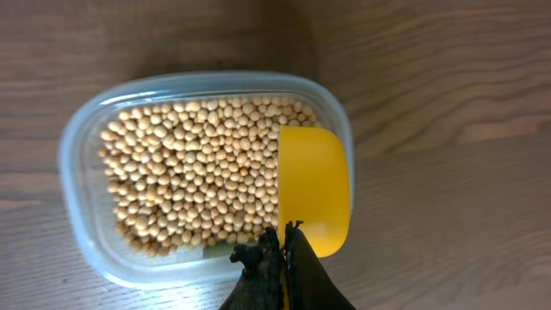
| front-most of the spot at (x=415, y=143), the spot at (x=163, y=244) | the spot at (x=163, y=244) |
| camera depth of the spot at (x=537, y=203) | 32 centimeters |
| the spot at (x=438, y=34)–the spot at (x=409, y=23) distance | 3 centimeters |
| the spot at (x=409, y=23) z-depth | 25 centimeters |
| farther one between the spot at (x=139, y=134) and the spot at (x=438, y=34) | the spot at (x=438, y=34) |
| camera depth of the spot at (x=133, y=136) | 16 centimeters |
